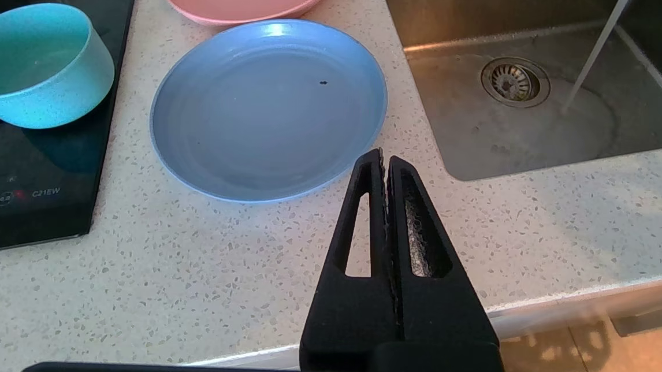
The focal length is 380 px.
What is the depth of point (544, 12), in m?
0.677
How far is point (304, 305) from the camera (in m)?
0.263
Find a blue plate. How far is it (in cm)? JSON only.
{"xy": [266, 106], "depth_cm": 34.7}
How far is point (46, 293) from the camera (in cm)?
27.2
